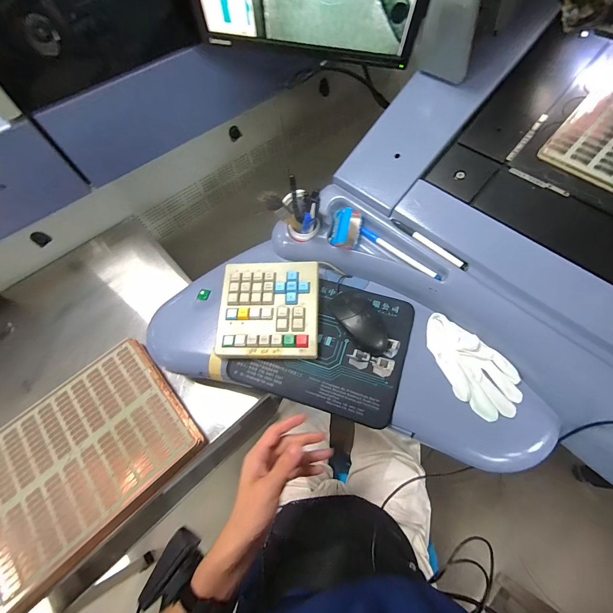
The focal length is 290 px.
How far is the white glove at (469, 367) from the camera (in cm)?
41.9
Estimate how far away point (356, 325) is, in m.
0.433
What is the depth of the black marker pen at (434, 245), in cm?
44.1
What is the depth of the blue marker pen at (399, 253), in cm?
46.1
